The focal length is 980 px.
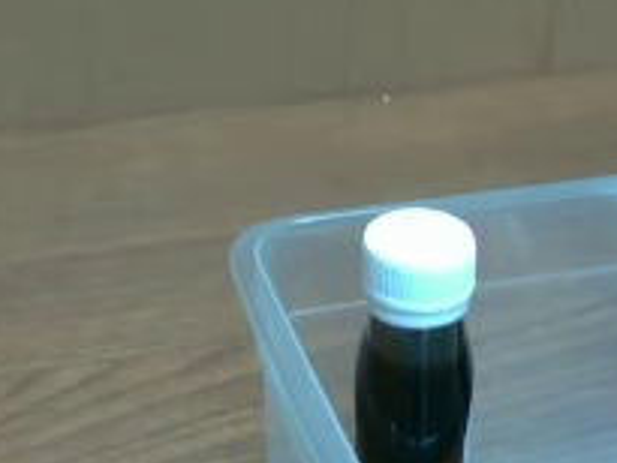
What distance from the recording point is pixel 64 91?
0.59 m

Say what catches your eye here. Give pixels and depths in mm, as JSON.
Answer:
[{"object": "bottle", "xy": [416, 395], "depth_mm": 267}, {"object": "container", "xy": [302, 395], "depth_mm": 239}]

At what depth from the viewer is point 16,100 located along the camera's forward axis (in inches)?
23.13

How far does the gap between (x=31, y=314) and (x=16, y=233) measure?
7.5 cm

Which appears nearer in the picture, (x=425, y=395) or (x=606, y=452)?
(x=425, y=395)

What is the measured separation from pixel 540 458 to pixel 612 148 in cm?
28.0

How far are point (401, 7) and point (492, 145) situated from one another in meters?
0.11

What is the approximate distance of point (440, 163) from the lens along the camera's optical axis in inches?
22.50

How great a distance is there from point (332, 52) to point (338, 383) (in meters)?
0.34

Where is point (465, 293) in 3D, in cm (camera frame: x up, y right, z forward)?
(-1.6, 3.9, 26.2)

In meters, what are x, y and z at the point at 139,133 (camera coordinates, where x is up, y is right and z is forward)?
(0.061, -0.106, 0.600)

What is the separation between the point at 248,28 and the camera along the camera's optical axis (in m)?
0.61

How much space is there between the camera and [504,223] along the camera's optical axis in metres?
0.33

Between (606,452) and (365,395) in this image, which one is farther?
(606,452)

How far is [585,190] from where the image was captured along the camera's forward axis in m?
0.33

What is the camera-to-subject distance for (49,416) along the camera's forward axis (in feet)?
1.21

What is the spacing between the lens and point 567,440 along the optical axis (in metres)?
0.37
